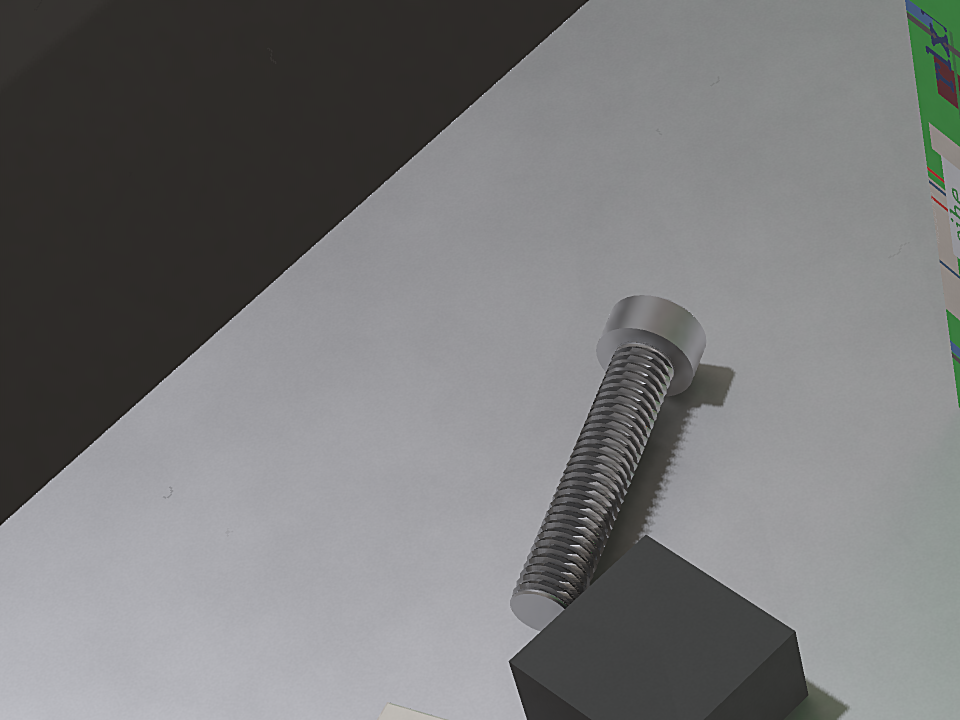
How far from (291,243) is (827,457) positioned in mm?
513

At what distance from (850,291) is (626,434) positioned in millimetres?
78

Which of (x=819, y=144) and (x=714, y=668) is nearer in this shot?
(x=714, y=668)

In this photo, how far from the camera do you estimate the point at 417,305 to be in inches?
32.43

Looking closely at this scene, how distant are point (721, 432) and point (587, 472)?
43 mm

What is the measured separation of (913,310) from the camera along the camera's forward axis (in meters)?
0.789

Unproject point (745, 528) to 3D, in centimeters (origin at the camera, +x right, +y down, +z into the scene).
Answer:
(6.3, 4.0, 75.3)

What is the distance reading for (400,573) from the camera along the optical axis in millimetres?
764

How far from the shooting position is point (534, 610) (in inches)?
28.80

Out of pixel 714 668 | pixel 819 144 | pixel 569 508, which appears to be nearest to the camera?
pixel 714 668

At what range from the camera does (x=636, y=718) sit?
692mm

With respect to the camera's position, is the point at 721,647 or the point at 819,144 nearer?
the point at 721,647

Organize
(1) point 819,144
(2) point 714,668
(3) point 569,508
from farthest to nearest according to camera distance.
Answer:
(1) point 819,144 → (3) point 569,508 → (2) point 714,668

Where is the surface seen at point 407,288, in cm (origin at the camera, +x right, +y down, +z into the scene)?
(-1.9, -1.9, 82.8)

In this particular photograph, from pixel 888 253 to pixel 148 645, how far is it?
0.209 metres

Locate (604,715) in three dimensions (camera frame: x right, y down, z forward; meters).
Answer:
(0.027, 0.077, 0.695)

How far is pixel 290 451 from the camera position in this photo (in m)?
0.798

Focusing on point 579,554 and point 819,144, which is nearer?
point 579,554

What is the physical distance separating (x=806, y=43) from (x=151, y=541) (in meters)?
0.226

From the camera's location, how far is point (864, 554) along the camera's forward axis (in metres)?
0.741

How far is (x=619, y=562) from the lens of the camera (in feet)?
2.370

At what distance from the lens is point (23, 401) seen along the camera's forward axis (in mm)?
1171

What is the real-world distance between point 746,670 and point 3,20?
0.483m
